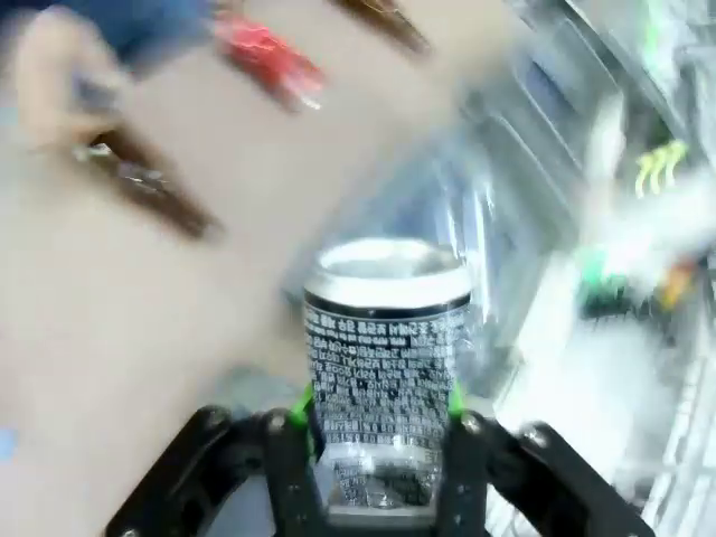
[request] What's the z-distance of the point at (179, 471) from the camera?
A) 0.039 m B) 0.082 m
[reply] B)
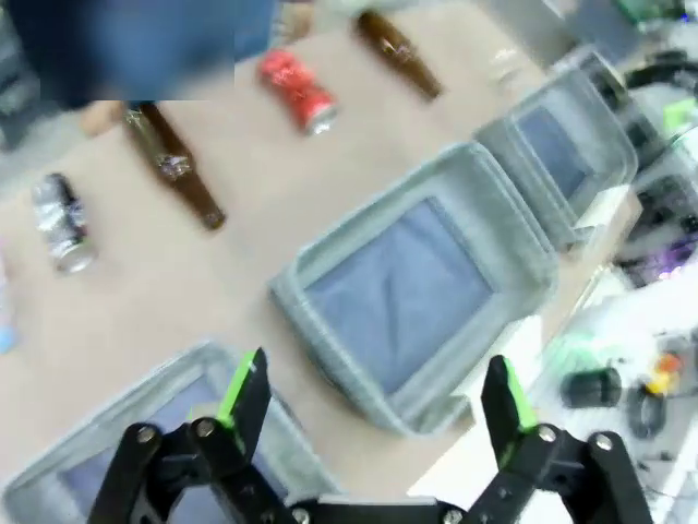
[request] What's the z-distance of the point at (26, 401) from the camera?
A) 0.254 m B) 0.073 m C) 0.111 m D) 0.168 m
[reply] A)
